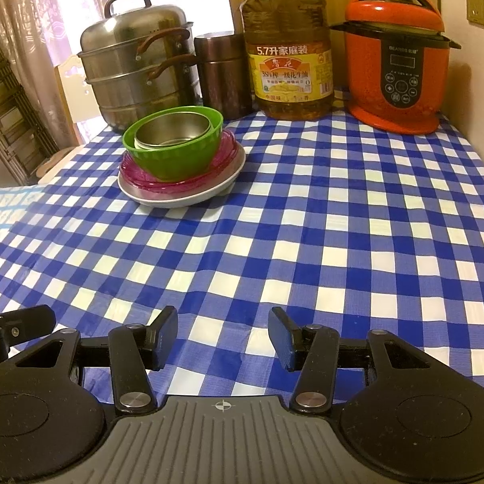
Compared with 56 mm, is the green bowl at (179,162) narrower? Return a boolean.

false

Which way, left or right, should the red electric cooker be dragged across the image to reach the steel bowl at (168,129)?

left

If you start at the checked cloth at (344,223) and move toward the steel bowl at (168,129) in the picture, do you go down or up?

up

Imagine someone sliding the green bowl at (179,162) over to the large oil bottle. Right or left, in the image?

right

is the green bowl at (179,162) down or up from the large oil bottle in the photo? one word answer

down

Relative to the photo, should the red electric cooker be pushed down or up so it arrives at the steel bowl at (168,129)?

down

The steel bowl at (168,129) doesn't move. Which way, right or left, does the checked cloth at (344,223) need to travel in the image to reach it?

left

